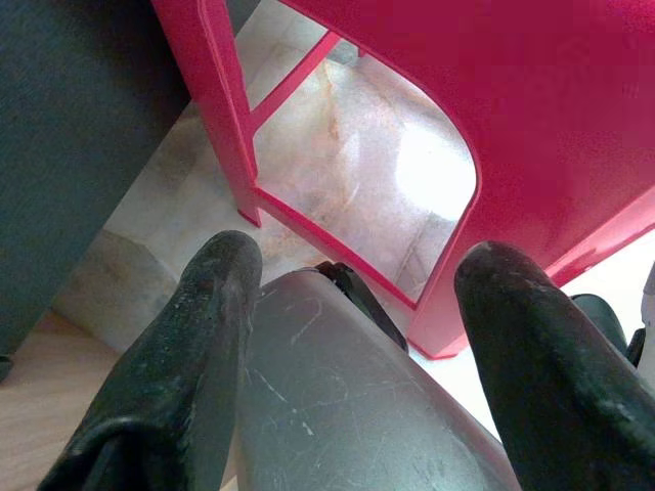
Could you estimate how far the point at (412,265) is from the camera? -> Close to 58.4 cm.
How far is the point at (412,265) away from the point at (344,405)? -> approx 49.1 cm
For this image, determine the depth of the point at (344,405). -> Roughly 10.6 cm from the viewpoint.
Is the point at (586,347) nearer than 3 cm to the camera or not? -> No.
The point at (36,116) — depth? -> About 23.3 cm from the camera.
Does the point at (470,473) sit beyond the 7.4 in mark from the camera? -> No.
